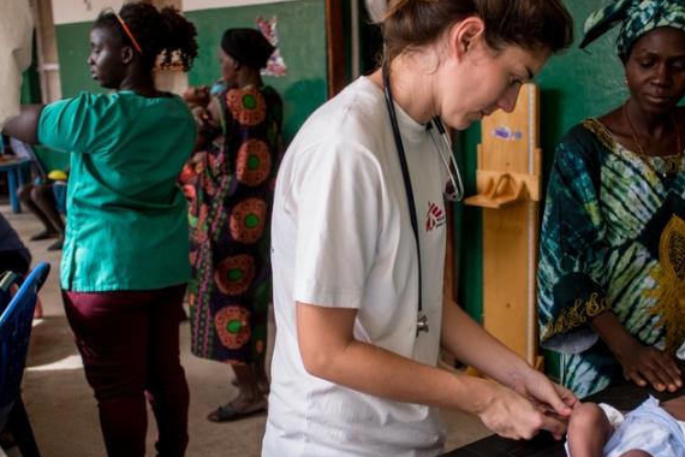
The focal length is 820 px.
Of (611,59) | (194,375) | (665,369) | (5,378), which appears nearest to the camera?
(665,369)

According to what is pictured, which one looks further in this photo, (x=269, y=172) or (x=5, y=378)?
(x=269, y=172)

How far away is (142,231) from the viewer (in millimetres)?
2622

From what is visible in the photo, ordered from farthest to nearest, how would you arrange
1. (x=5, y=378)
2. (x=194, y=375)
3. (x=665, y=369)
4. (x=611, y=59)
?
1. (x=194, y=375)
2. (x=611, y=59)
3. (x=5, y=378)
4. (x=665, y=369)

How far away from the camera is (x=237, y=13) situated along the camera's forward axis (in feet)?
17.8

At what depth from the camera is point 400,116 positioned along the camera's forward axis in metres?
1.36

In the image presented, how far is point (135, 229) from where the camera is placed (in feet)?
8.55

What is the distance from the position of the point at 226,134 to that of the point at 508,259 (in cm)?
140

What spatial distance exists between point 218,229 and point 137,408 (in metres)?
1.00

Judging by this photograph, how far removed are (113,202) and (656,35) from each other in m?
1.64

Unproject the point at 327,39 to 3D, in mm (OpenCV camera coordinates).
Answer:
(-81, -1066, 4661)

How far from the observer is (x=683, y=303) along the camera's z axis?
6.58ft

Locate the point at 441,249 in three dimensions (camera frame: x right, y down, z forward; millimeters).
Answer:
(181, 38, 1484)

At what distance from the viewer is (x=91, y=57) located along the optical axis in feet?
8.69

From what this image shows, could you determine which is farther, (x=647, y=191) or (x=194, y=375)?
(x=194, y=375)

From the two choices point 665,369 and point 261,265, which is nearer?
point 665,369

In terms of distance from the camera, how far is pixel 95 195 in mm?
2580

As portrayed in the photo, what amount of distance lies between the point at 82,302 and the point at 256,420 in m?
1.42

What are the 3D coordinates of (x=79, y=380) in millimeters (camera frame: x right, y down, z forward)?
(-1347, 784, 4319)

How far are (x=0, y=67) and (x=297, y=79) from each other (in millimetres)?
3993

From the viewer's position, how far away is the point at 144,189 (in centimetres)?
263

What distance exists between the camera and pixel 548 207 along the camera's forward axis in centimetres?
202

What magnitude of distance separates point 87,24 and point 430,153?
22.8ft
